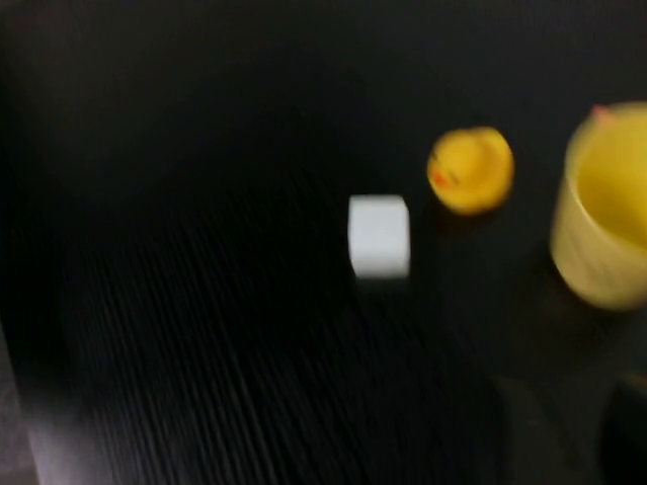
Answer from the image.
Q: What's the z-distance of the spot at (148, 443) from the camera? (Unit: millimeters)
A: Approximately 344 mm
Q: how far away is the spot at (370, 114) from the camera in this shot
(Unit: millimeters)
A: Approximately 414 mm
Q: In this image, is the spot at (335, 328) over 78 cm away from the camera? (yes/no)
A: No
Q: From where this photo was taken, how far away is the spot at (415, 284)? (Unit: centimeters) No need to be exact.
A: Approximately 36 cm
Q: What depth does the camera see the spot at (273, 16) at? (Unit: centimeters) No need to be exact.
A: Approximately 45 cm
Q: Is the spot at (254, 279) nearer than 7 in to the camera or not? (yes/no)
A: No
